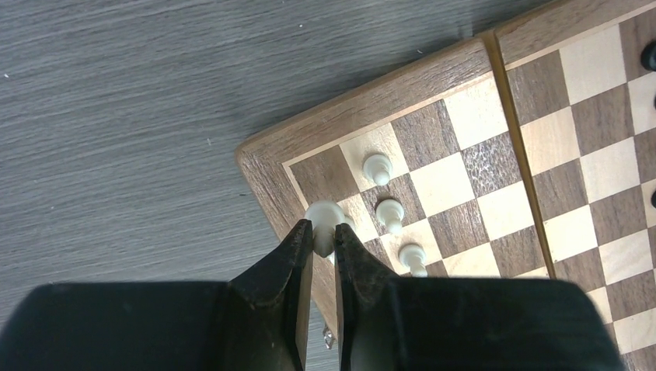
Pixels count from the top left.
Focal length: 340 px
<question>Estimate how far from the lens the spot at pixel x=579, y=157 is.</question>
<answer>Approximately 18.7 centimetres</answer>
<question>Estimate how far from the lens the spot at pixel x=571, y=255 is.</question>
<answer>Approximately 20.6 centimetres</answer>
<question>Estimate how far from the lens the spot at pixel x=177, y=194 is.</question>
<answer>Approximately 21.9 centimetres</answer>
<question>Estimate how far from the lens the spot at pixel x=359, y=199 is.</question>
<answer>Approximately 19.3 centimetres</answer>
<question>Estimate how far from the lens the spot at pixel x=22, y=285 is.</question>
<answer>Approximately 23.9 centimetres</answer>
